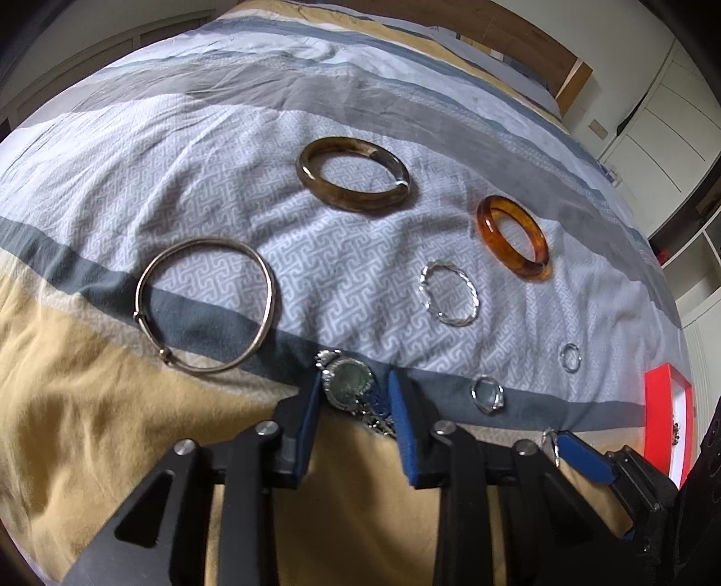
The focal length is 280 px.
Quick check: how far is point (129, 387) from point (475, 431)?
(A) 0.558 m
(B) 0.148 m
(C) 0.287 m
B
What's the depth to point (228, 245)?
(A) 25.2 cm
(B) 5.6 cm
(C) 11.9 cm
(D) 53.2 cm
C
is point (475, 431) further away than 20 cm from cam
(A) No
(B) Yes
A
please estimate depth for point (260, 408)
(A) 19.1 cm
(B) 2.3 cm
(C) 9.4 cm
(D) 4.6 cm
C
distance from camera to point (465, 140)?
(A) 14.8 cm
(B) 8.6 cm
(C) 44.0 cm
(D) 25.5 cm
D
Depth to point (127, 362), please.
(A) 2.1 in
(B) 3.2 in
B
